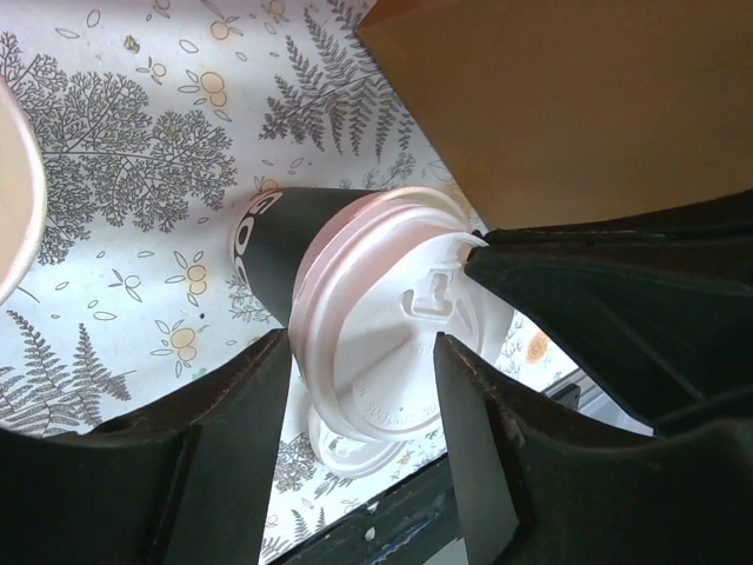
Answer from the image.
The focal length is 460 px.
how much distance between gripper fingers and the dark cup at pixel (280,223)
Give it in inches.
3.4 inches

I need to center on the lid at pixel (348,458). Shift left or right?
Left

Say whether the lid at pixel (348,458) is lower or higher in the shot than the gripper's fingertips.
Lower

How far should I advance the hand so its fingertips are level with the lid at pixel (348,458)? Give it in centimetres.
3.6 centimetres

